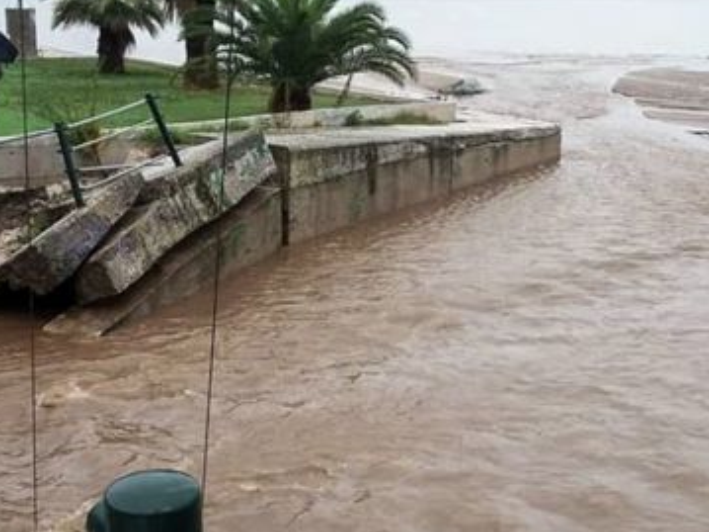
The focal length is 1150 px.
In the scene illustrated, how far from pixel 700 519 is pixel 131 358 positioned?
14.8ft

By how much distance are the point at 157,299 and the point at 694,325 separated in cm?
472

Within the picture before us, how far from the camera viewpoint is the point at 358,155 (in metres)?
14.0

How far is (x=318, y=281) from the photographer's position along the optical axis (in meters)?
11.6

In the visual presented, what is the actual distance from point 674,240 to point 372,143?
3774 mm

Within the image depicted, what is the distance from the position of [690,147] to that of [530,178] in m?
5.40

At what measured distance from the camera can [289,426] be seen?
25.3 ft

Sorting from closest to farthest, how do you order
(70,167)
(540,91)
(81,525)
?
(81,525)
(70,167)
(540,91)

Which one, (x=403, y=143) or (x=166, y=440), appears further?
(x=403, y=143)

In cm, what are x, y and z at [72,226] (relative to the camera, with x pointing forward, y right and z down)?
(957, -239, -33)

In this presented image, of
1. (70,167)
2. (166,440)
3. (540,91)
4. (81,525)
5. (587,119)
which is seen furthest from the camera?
(540,91)

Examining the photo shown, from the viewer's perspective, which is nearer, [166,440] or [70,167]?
[166,440]

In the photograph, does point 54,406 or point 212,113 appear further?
point 212,113

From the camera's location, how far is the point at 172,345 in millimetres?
9367

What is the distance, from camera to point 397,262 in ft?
41.1

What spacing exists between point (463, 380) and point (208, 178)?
348cm

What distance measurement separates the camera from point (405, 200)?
601 inches

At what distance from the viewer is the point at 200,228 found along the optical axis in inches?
426

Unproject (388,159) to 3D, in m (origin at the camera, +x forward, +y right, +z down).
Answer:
(14.70, 0.42, -1.36)

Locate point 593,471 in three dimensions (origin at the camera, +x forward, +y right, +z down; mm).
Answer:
(6986, 1418, 1223)

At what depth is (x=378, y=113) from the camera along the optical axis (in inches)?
690

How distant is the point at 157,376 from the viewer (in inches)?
338

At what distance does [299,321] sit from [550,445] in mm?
3405
